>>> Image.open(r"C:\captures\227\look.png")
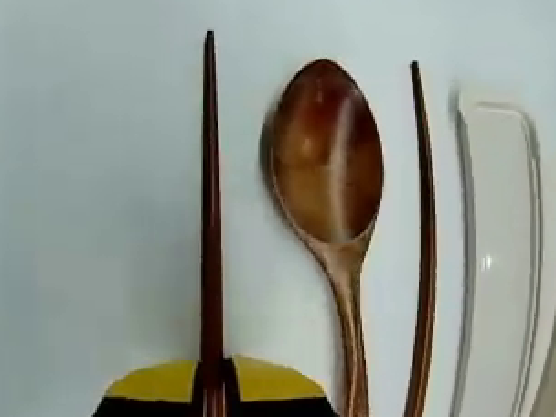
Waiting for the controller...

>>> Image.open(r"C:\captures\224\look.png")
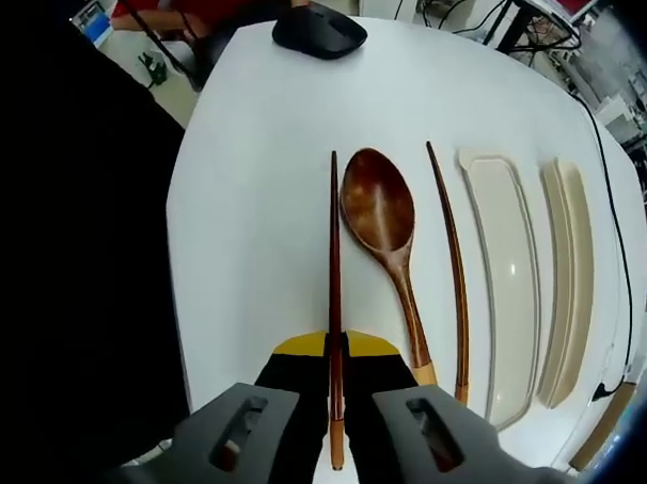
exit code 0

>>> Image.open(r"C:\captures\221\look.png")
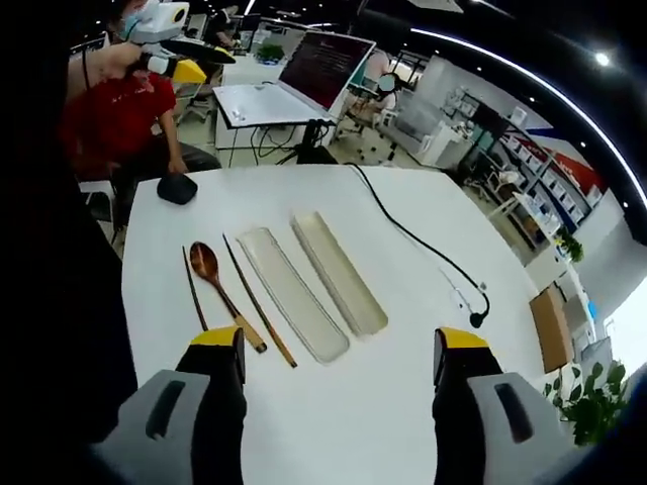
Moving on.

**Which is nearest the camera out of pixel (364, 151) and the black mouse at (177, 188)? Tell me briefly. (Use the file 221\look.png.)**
Should be the black mouse at (177, 188).

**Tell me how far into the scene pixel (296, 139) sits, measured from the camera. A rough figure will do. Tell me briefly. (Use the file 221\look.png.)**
Estimated at 203 cm.

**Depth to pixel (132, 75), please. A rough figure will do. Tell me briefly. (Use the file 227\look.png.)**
12 cm or so.

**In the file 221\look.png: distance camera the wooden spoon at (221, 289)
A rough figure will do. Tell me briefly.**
Estimated at 26 cm.

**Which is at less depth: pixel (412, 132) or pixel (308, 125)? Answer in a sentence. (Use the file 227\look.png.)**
That would be pixel (308, 125).

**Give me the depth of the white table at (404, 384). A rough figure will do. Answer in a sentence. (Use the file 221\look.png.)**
The camera is 25 cm from the white table at (404, 384).

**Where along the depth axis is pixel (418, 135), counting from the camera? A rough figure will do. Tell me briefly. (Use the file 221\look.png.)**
214 cm from the camera.

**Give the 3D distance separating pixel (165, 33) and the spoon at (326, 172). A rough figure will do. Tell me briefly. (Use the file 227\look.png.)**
Just about 7 cm.

